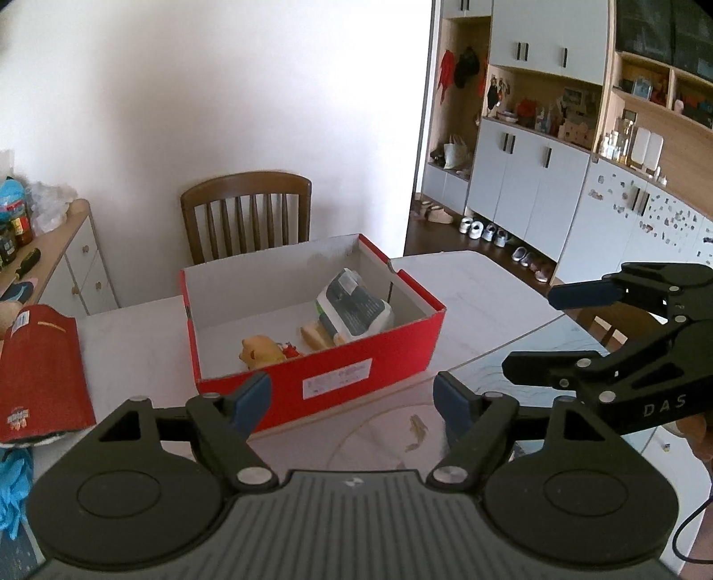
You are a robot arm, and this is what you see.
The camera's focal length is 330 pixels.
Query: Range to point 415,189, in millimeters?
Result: The camera is 3113 millimeters from point 415,189.
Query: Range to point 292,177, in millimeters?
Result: The camera is 1060 millimeters from point 292,177.
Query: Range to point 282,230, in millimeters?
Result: The camera is 1173 millimeters from point 282,230.
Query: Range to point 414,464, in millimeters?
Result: The camera is 324 millimeters from point 414,464.
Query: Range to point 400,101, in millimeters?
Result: The camera is 1124 millimeters from point 400,101.
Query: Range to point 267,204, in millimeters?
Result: The camera is 1114 millimeters from point 267,204.
